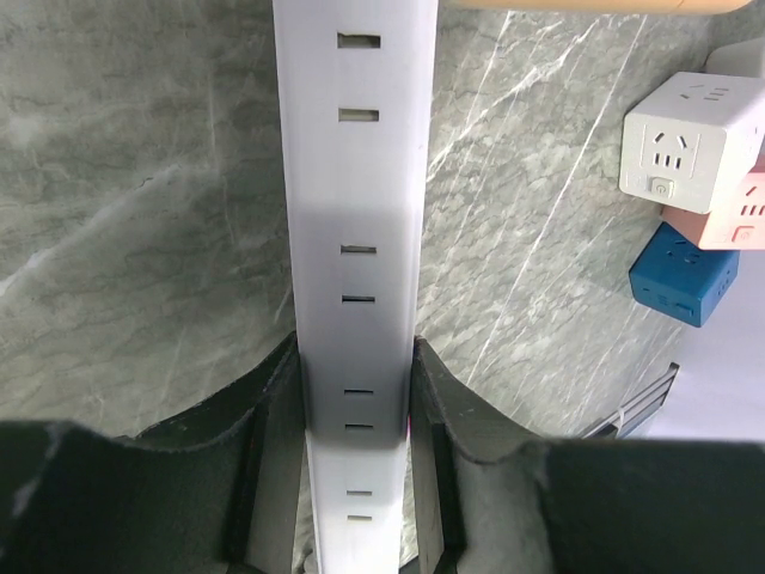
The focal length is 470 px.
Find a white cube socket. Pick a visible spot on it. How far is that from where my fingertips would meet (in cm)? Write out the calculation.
Where the fingertips would meet: pixel (362, 345), depth ≈ 14.9 cm
White cube socket: pixel (691, 140), depth ≈ 26.4 cm
Ahead = object depth - fingertip depth = 26.4 - 14.9 = 11.5 cm
Right of the fingertips ≈ 18.3 cm
Down from the fingertips ≈ -10.3 cm
Straight-line distance = √(ahead² + right² + down²) = √(11.5² + 18.3² + (-10.3)²) = 23.9 cm
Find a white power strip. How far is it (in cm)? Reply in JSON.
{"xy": [354, 59], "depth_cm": 9.1}
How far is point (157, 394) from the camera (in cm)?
16.5
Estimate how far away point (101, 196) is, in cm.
12.9
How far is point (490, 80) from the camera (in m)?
0.205
